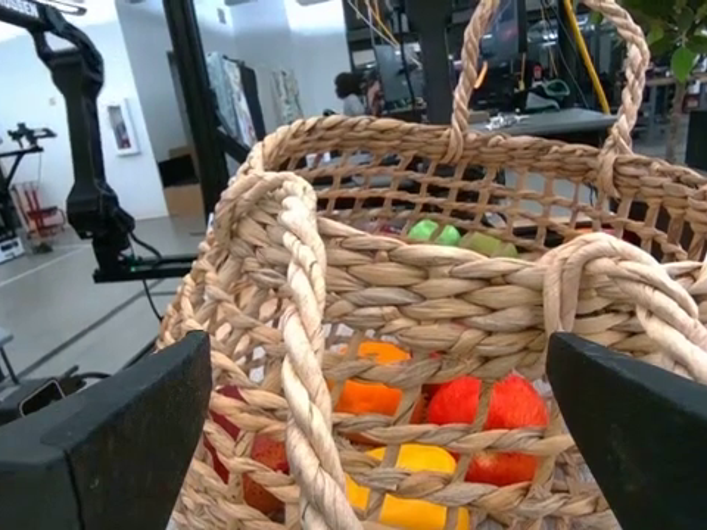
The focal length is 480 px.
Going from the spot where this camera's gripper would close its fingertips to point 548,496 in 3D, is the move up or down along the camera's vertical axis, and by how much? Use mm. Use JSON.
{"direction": "down", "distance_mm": 52}

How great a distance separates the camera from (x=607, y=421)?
0.088m

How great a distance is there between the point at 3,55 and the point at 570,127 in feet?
17.007

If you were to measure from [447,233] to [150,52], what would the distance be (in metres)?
5.492

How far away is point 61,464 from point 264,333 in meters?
0.114

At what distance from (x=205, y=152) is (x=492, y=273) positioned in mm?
707

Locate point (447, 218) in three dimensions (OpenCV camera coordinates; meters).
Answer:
(0.076, -0.038, 0.394)

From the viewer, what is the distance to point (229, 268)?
188mm

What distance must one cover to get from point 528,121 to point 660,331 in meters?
1.169

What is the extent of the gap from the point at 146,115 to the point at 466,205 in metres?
5.384

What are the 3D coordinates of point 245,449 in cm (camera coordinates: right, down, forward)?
(-3.8, 6.4, 16.6)

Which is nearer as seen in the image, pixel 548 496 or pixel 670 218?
pixel 548 496

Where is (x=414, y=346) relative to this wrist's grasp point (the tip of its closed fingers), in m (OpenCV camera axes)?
(0.010, 0.006, 0.038)

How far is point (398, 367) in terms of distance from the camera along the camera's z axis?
5.93 inches

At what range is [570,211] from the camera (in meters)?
0.366

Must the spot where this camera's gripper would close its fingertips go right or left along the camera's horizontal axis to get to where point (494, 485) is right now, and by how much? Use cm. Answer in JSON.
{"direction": "right", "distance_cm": 3.6}

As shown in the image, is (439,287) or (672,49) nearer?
(439,287)

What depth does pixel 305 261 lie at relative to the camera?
0.129m

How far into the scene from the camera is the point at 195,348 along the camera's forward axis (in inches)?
3.77

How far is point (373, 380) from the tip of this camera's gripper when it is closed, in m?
0.047

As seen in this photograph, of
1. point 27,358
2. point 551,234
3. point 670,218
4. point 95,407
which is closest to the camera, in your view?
point 95,407

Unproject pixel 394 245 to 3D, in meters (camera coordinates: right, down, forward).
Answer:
(0.012, -0.006, 0.148)

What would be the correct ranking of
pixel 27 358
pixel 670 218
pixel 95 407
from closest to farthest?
1. pixel 95 407
2. pixel 670 218
3. pixel 27 358

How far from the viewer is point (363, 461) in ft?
0.507

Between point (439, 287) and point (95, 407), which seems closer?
point (95, 407)

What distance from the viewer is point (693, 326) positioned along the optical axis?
12.2 centimetres

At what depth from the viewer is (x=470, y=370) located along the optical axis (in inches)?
5.56
